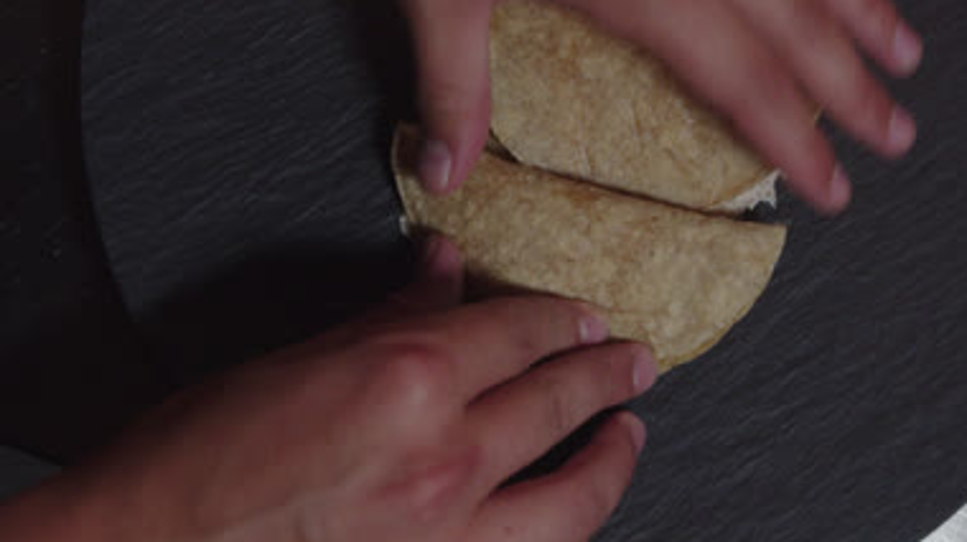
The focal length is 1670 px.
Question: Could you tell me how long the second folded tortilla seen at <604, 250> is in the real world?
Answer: Roughly 0.135 m at its longest.

